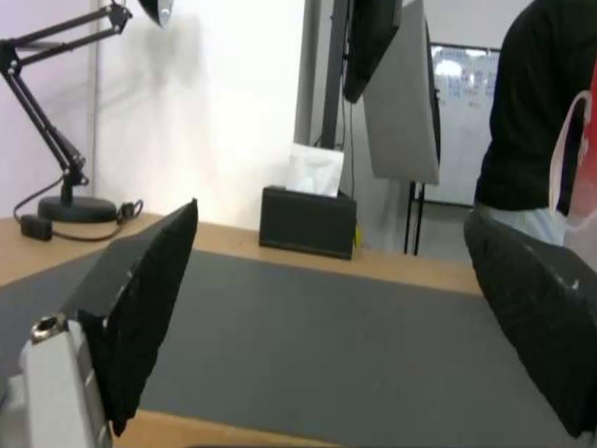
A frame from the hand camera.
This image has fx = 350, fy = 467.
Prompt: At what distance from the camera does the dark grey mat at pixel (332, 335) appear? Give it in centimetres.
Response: approximately 39.4 centimetres

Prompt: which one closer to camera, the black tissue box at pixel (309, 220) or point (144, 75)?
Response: the black tissue box at pixel (309, 220)

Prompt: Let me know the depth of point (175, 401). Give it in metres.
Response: approximately 0.264 metres

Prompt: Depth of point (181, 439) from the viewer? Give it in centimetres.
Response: approximately 24.9 centimetres

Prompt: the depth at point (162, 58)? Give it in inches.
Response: approximately 34.4 inches

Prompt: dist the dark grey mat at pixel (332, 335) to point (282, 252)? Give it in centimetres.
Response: approximately 32.4 centimetres

